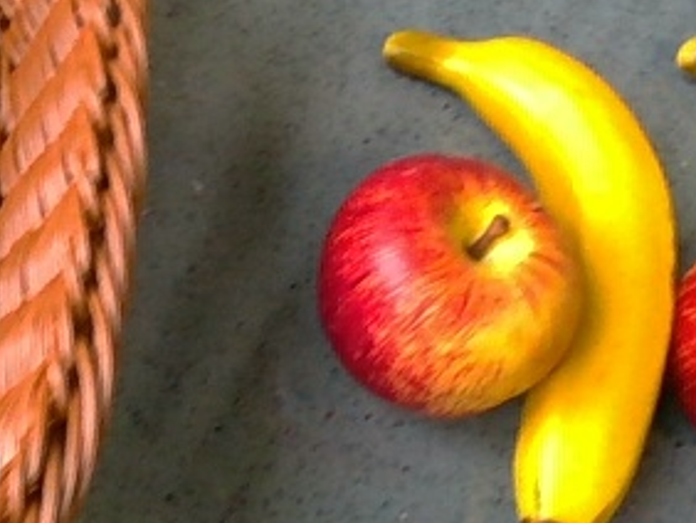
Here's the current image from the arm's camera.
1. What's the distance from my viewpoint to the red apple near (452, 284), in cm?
25.1 cm.
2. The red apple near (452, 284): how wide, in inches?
About 2.8 in.
